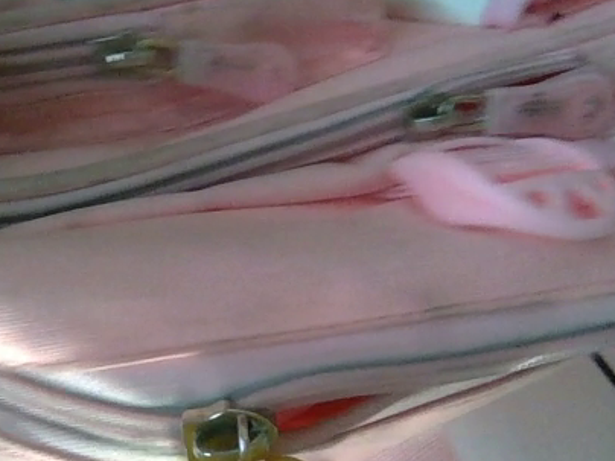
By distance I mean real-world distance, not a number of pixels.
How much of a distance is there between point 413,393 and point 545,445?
6.50 inches

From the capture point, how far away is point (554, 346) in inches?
4.42

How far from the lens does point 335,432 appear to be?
0.341 feet

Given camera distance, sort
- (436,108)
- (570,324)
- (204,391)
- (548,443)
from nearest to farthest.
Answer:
(204,391) → (570,324) → (436,108) → (548,443)

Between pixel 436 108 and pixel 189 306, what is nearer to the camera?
pixel 189 306

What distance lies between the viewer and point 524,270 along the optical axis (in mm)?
112

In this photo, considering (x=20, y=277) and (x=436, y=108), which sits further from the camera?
(x=436, y=108)

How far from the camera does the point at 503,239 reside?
4.53 inches

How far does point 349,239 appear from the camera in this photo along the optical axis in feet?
0.355

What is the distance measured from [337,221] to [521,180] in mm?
37

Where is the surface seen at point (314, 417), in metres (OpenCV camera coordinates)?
(0.001, 0.032, 0.101)

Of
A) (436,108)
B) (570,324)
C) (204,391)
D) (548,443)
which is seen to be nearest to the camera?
(204,391)

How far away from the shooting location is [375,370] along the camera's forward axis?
0.325ft

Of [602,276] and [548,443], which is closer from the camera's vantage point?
[602,276]

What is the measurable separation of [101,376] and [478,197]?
75 mm

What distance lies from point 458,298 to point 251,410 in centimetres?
4.0

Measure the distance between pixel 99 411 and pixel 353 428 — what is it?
0.044 meters

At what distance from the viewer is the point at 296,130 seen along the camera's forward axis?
0.410 feet

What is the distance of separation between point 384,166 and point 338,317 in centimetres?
3.9

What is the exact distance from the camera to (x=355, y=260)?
0.343 feet

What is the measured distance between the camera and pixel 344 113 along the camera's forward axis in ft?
0.421

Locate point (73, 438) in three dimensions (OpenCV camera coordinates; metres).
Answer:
(-0.039, 0.035, 0.095)

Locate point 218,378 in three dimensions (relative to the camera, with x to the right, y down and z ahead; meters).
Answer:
(-0.014, 0.023, 0.091)
